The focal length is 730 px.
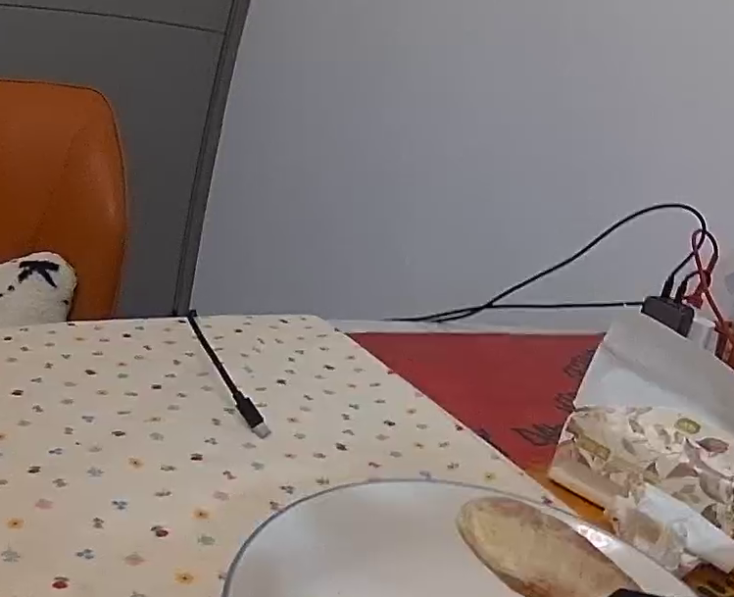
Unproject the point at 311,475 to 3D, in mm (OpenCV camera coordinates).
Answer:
(-30, 95, 384)

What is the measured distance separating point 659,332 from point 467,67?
876 mm

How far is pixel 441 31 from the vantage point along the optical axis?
4.020ft

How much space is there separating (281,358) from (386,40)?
38.38 inches

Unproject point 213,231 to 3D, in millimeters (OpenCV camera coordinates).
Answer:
(-389, -178, 1836)

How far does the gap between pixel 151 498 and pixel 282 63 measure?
143.4cm

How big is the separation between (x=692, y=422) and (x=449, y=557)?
0.20m

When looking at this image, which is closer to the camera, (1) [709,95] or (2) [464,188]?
(1) [709,95]

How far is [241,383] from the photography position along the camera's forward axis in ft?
1.56

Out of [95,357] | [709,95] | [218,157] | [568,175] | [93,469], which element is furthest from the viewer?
[218,157]

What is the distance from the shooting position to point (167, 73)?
5.574 feet

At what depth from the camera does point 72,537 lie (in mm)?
286

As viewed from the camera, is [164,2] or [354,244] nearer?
[354,244]

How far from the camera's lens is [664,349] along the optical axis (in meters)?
0.41

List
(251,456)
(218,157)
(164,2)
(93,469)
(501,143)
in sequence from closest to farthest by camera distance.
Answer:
(93,469), (251,456), (501,143), (164,2), (218,157)

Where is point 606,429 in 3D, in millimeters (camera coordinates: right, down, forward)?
(146, 77, 423)

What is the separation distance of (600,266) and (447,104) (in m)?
0.41

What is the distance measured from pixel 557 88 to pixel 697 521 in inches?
31.81

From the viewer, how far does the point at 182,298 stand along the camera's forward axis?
1.95 m

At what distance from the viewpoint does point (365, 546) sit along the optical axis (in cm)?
29.1

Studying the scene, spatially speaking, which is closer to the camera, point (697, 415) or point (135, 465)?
point (135, 465)

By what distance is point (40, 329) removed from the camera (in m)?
0.49

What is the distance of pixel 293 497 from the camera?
359 millimetres
